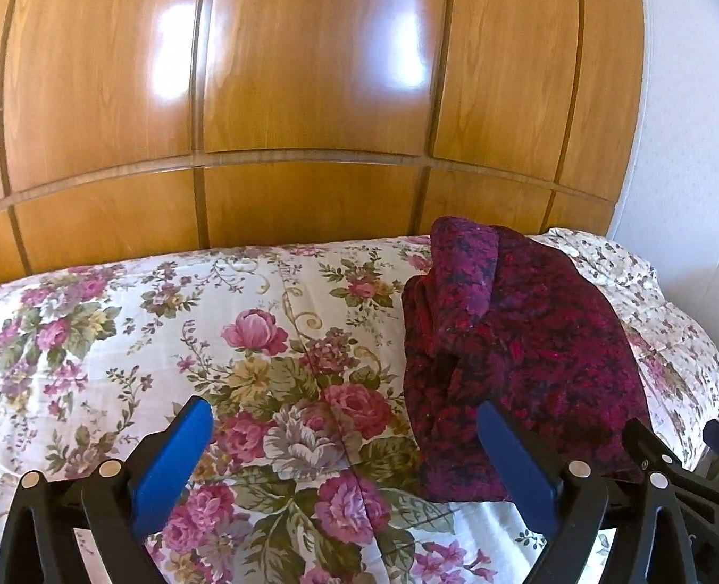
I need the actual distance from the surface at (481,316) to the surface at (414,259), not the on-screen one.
about 30.4 centimetres
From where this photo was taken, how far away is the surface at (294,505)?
about 17.9 centimetres
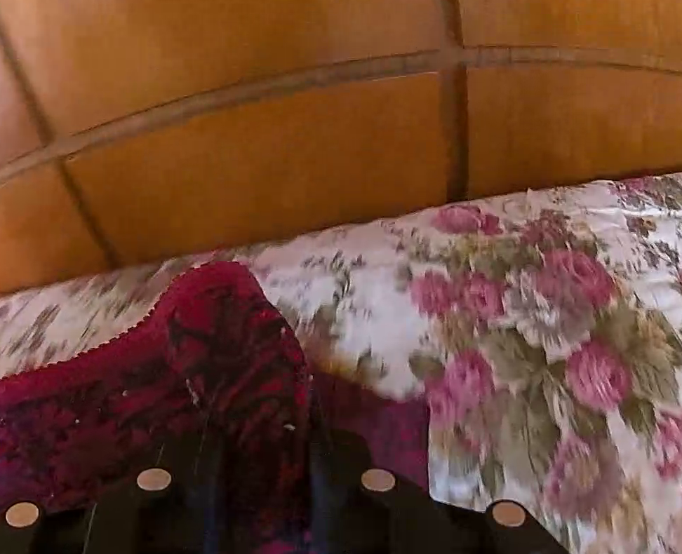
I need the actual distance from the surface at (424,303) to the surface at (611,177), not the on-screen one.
about 34.0 centimetres
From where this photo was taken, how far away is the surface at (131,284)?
about 40.1 centimetres
